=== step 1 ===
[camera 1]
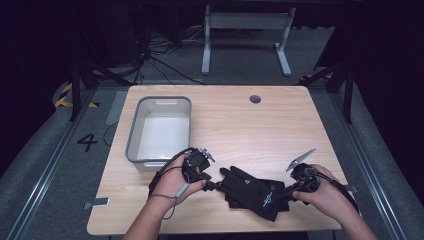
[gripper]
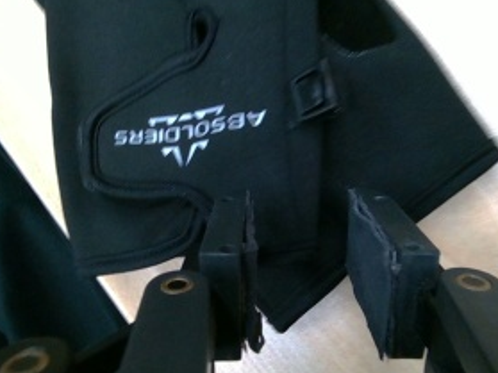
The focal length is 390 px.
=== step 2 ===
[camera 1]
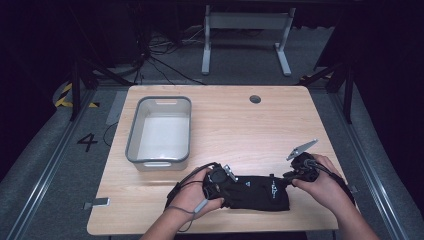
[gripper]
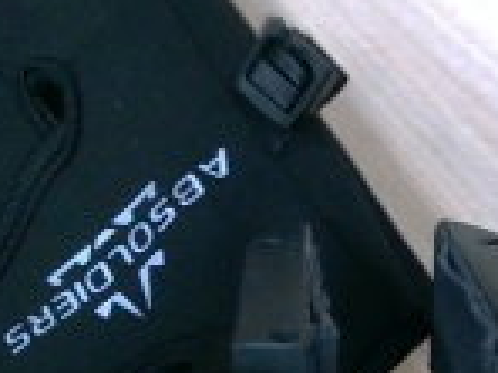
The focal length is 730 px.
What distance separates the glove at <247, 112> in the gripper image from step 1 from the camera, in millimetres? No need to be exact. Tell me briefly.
Roughly 125 millimeters from the viewpoint.
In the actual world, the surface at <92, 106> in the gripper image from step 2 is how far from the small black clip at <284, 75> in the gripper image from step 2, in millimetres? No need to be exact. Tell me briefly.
Straight line: 37 millimeters.
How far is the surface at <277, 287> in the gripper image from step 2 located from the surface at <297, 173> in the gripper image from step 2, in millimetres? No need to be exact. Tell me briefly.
Just about 51 millimeters.
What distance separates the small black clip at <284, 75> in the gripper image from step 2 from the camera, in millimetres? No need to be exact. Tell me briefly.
That's 135 millimeters.
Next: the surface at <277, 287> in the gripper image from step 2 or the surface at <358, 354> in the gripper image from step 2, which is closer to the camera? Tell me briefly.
The closer one is the surface at <277, 287> in the gripper image from step 2.
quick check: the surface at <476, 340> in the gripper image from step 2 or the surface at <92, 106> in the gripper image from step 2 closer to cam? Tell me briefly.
It's the surface at <476, 340> in the gripper image from step 2.
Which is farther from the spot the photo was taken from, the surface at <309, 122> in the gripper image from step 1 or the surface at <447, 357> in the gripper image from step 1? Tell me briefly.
The surface at <309, 122> in the gripper image from step 1, I'd say.
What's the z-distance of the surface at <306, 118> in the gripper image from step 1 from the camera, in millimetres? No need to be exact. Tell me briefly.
I'd estimate 104 millimeters.
